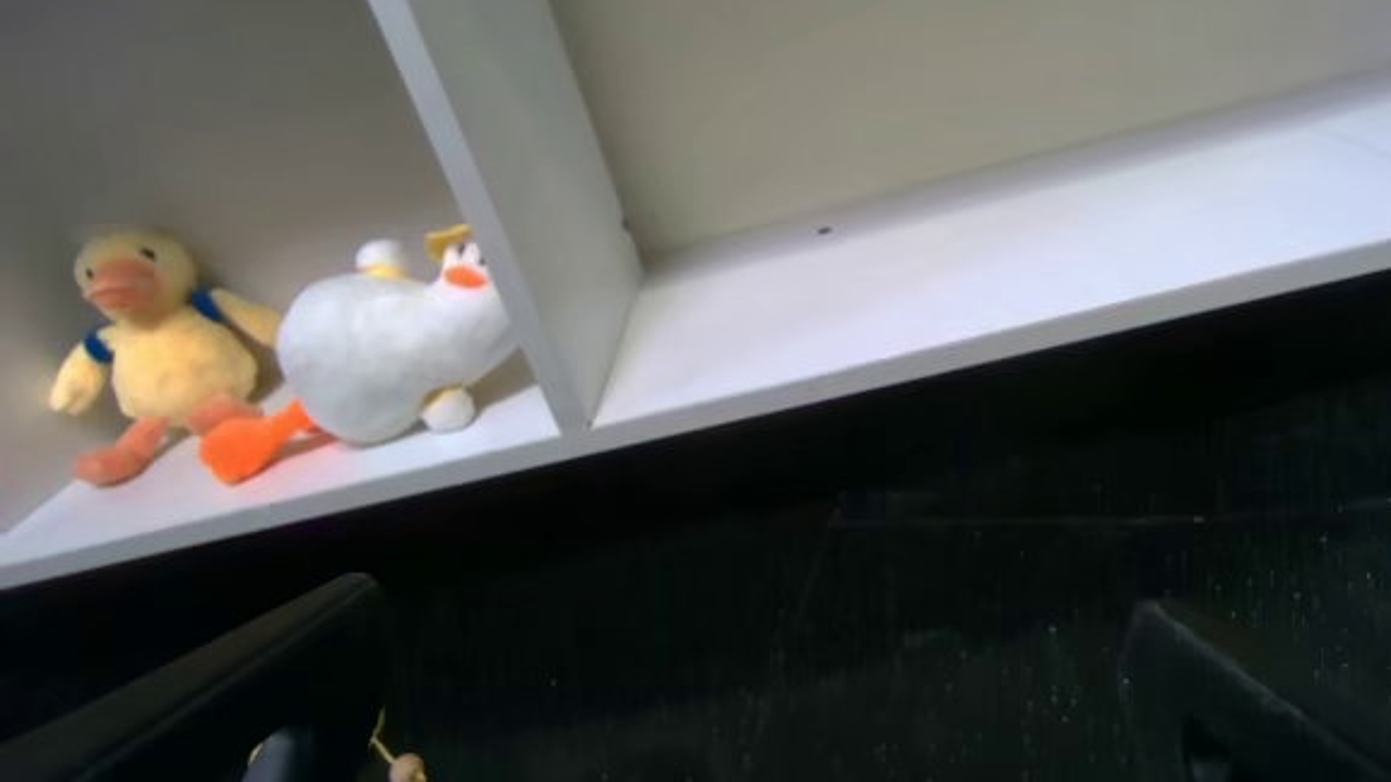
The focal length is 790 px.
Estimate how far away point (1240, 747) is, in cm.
7.6
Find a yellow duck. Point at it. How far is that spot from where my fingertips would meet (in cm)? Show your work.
Where the fingertips would meet: pixel (768, 598), depth: about 9.9 cm
Yellow duck: pixel (169, 350), depth: about 41.2 cm
Ahead = object depth - fingertip depth = 41.2 - 9.9 = 31.3 cm
Right of the fingertips: about -31.4 cm
Down from the fingertips: about -3.4 cm
Straight-line distance = sqrt(ahead^2 + right^2 + down^2) = sqrt(31.3^2 + (-31.4)^2 + (-3.4)^2) = 44.5 cm
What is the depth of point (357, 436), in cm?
35.0
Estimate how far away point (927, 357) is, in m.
0.307
